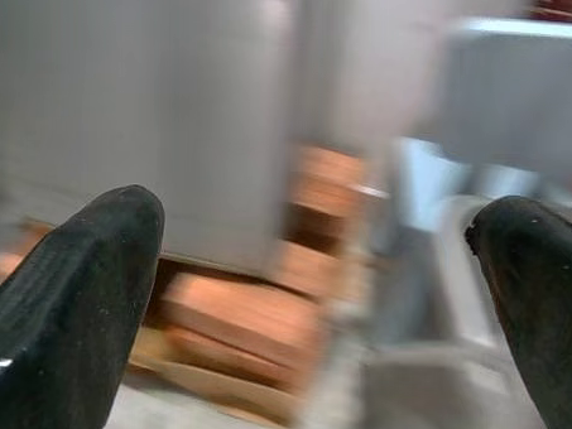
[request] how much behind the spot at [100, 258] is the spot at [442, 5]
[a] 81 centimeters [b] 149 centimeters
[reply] [a] 81 centimeters
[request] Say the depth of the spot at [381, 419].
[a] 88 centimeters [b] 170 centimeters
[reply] [a] 88 centimeters
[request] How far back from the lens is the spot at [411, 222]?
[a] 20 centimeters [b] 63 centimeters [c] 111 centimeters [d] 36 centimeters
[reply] [b] 63 centimeters
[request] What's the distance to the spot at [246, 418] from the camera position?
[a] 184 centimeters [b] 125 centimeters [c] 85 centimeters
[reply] [c] 85 centimeters
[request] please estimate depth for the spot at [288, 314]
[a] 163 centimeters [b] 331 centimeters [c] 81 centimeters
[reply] [c] 81 centimeters
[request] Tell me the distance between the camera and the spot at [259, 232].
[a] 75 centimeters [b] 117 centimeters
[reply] [a] 75 centimeters
